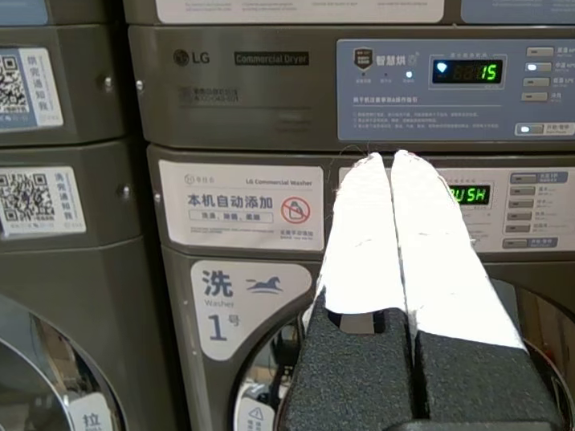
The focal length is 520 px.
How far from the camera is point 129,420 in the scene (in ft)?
2.654

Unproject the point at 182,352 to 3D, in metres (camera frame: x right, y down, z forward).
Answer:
(-0.139, 0.185, 0.740)

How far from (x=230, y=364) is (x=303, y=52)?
0.418 metres

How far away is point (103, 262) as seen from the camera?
693 millimetres

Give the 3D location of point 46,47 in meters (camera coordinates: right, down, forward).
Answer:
(-0.254, -0.180, 0.580)

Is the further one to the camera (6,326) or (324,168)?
(6,326)

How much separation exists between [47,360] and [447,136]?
0.611 meters

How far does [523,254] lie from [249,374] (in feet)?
1.266

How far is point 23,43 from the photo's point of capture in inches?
22.79

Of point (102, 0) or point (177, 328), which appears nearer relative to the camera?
point (102, 0)

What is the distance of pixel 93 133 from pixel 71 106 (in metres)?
0.038

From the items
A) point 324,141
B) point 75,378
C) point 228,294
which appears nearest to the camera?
point 324,141

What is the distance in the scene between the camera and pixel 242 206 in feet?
2.002

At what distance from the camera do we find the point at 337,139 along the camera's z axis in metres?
0.554

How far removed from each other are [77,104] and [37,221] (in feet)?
0.520

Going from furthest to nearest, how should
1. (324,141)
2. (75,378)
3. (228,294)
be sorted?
(75,378)
(228,294)
(324,141)

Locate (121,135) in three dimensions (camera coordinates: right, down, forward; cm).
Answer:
(-19.5, -9.6, 64.4)

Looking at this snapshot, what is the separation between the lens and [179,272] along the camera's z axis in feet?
2.211

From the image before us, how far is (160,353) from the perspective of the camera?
78.2 centimetres

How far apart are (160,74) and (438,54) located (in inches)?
11.39

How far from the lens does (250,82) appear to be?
1.787ft

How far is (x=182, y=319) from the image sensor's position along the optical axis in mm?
709
